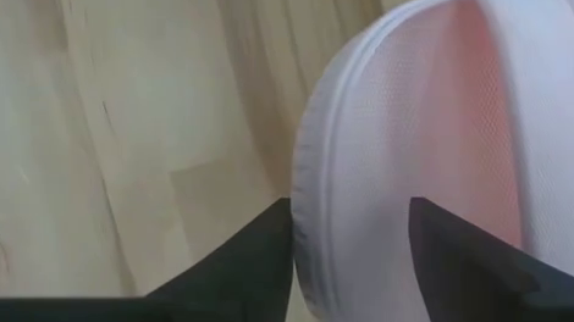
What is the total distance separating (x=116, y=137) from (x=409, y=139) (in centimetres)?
24.5

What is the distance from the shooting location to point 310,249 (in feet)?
0.328

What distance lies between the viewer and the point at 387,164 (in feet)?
0.373

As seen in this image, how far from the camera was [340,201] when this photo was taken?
0.335ft

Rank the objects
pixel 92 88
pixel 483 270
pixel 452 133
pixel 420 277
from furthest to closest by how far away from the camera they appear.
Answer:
pixel 92 88 → pixel 452 133 → pixel 420 277 → pixel 483 270

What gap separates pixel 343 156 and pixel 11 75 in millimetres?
289

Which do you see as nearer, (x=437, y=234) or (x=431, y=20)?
(x=437, y=234)

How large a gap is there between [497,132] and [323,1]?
0.232 m

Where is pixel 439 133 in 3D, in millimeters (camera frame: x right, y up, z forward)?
(48, 9, 120)

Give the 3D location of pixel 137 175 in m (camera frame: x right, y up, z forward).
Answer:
(-0.110, -0.010, 0.304)

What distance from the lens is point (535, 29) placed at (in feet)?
0.337

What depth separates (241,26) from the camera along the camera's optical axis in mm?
303

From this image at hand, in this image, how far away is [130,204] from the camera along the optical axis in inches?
12.01

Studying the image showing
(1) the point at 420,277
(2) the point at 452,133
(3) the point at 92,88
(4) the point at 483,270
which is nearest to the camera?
(4) the point at 483,270

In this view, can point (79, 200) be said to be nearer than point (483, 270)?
No

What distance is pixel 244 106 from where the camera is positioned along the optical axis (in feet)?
1.007

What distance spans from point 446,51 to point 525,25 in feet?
0.072

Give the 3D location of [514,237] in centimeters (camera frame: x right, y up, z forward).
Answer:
(6.4, -2.1, 10.7)

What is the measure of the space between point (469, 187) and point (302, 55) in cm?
21.4

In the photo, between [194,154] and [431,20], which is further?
[194,154]

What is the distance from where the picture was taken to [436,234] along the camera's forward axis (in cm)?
8.5

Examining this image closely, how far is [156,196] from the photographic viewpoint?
1.004 feet

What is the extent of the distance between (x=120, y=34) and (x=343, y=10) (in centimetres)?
17.0
